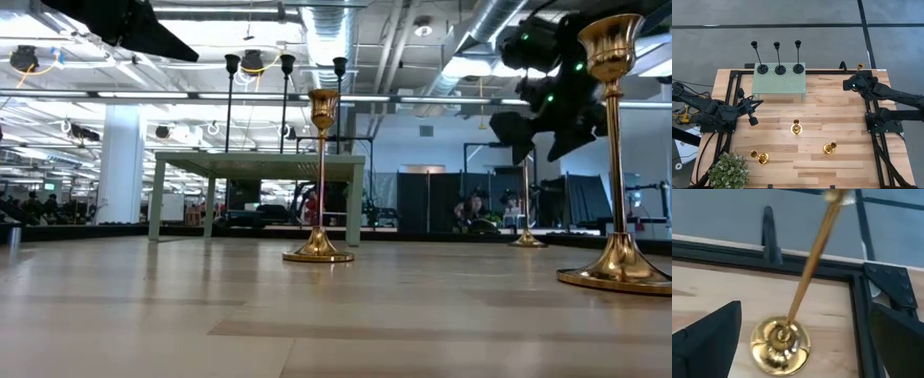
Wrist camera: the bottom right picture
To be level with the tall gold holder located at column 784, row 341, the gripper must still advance 0.11 meters.
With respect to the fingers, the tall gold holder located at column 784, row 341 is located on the left.
